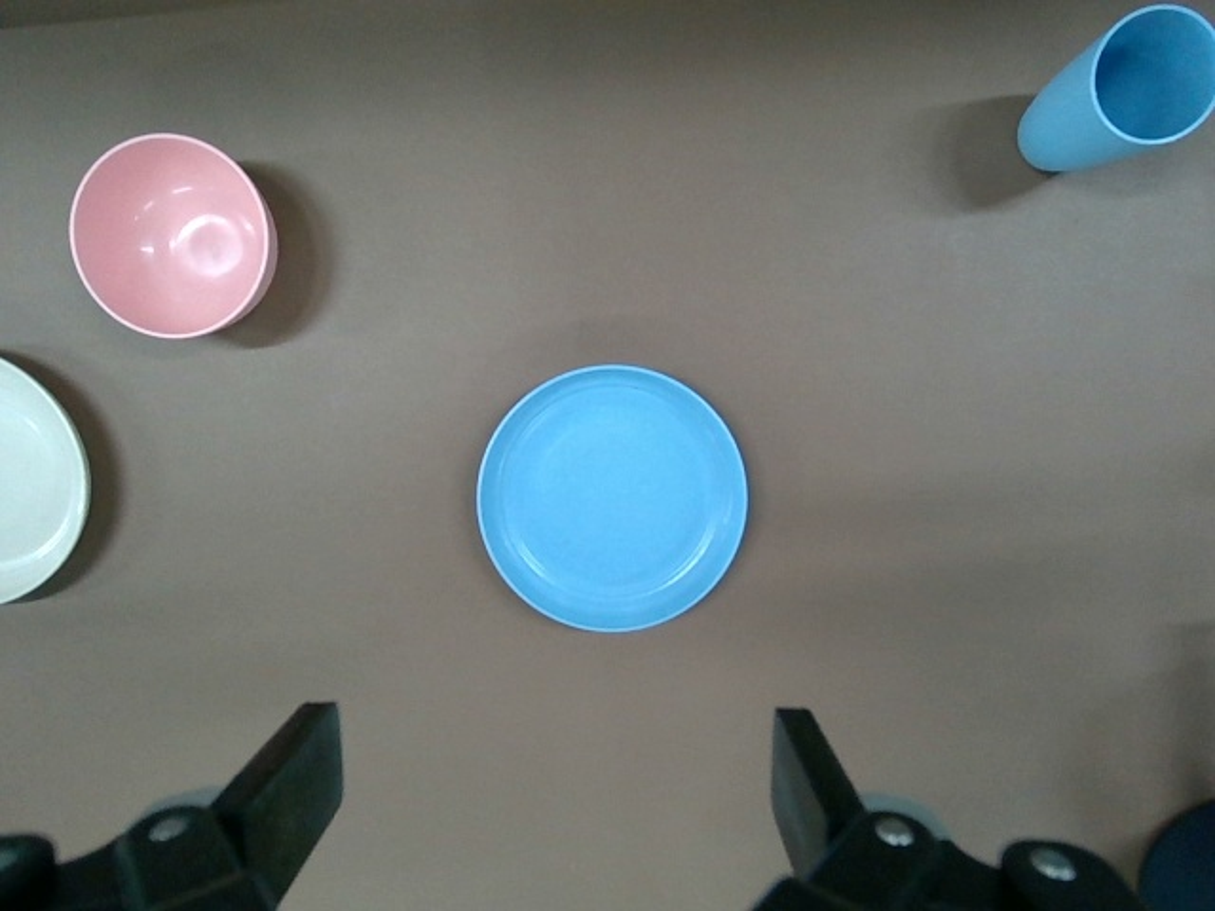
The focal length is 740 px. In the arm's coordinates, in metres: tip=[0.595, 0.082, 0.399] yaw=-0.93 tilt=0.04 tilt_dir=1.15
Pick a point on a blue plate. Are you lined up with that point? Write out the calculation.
Blue plate: at (612, 498)
Spot straight below the gripper: (604, 497)
Error right in the image: about 0.006 m
Error up in the image: about -0.001 m
Image right, in the arm's axes = (cos(yaw), sin(yaw)) = (cos(-0.93), sin(-0.93)) = (0.598, -0.802)
Image up, in the arm's axes = (-sin(yaw), cos(yaw)) = (0.802, 0.598)
Move = error right * image right + error up * image up = 0.006 * (0.598, -0.802) + (-0.001) * (0.802, 0.598) = (0.003, -0.005) m
Target = tip + move = (0.595, 0.082) + (0.003, -0.005) = (0.598, 0.077) m
Length of the move = sqrt(0.003^2 + (-0.005)^2) = 0.006 m
Lined up (within 0.02 m)? 0.006 < 0.02, so yes
